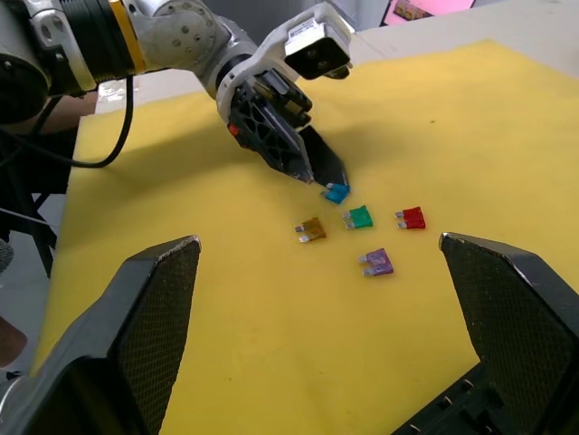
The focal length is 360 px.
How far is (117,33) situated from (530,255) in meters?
0.297

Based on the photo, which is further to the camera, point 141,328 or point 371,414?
point 371,414

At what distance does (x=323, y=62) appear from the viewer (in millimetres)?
271

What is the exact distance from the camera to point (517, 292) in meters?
0.070

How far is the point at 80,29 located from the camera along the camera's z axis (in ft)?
0.826

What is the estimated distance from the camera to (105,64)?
271mm

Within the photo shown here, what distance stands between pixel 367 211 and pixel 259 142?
99 mm

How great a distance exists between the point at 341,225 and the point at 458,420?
0.467 ft

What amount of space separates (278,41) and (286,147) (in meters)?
0.083

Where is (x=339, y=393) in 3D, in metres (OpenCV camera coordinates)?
(0.025, 0.089, 0.177)

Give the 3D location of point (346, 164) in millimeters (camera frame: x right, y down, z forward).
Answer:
(51, -45, 314)

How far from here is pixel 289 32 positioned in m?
0.270

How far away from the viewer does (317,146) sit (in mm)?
310

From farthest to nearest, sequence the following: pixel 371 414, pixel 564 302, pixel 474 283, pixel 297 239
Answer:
pixel 297 239
pixel 371 414
pixel 474 283
pixel 564 302

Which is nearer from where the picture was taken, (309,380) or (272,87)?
(309,380)

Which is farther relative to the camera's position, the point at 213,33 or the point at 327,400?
the point at 213,33

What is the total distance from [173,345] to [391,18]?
49.59 inches

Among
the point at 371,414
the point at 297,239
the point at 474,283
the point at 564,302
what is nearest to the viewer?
the point at 564,302

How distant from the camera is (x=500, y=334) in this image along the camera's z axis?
0.075 meters

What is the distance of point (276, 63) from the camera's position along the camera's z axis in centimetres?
28.0

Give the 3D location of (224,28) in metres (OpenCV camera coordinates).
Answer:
(-0.057, -0.162, 0.306)

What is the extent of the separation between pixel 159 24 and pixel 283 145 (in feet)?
0.437

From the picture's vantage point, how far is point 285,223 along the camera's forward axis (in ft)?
0.874
